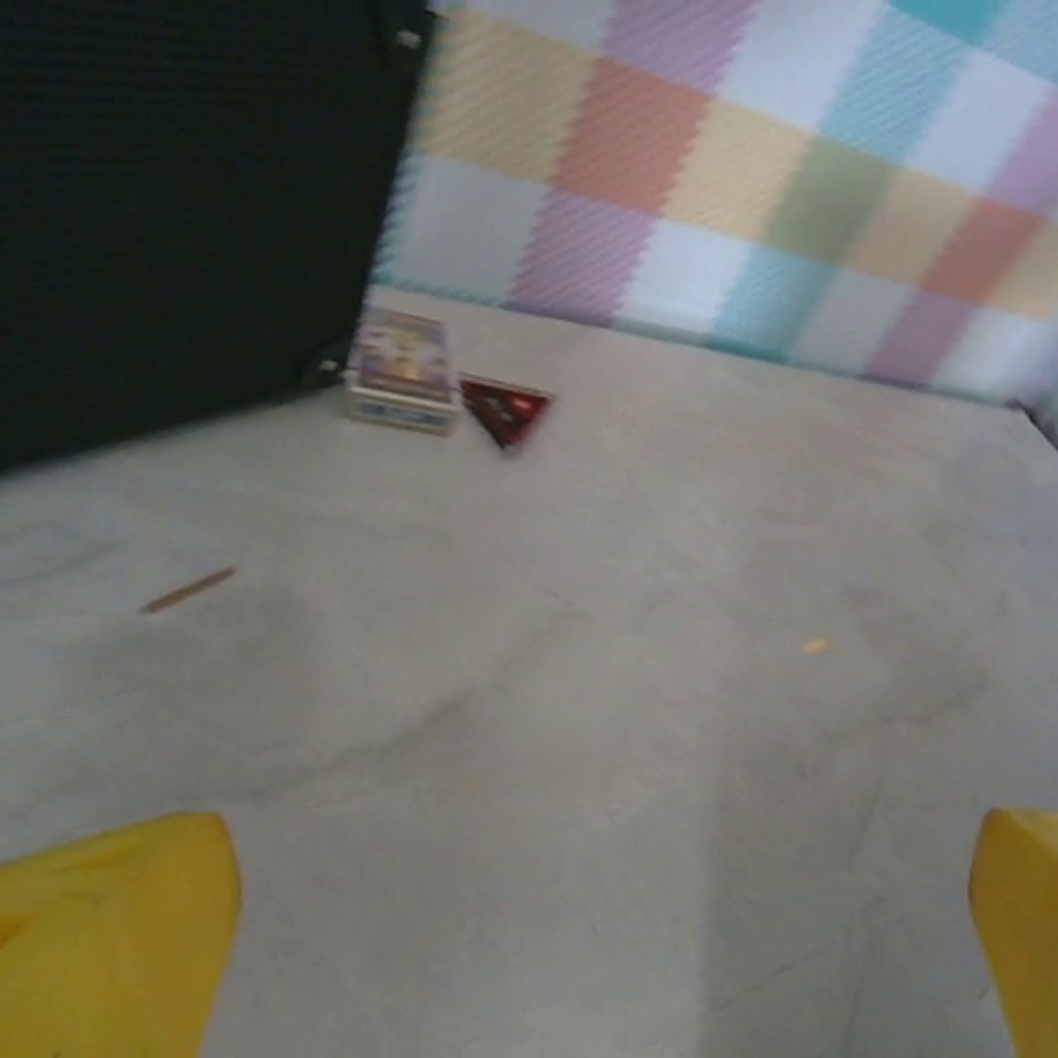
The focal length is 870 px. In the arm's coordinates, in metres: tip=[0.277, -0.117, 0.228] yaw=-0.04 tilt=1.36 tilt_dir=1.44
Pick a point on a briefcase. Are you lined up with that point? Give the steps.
Briefcase: pixel (124, 221)
Spot straight below the gripper: below the picture
Offset right in the picture ≈ -0.143 m
Offset up in the picture ≈ 0.246 m
Picture right, in the arm's axes = (cos(yaw), sin(yaw)) = (cos(-0.04), sin(-0.04)) = (0.999, -0.040)
Picture up, in the arm's axes = (-sin(yaw), cos(yaw)) = (0.040, 0.999)
Move = offset right × picture right + offset up × picture up = -0.143 × (0.999, -0.040) + 0.246 × (0.040, 0.999) = (-0.133, 0.251) m
Target = tip + move = (0.277, -0.117) + (-0.133, 0.251) = (0.144, 0.134) m
Distance to move = √((-0.133)² + 0.251²) = 0.284 m
Lined up (within 0.02 m)? 0.284 ≥ 0.02, so no
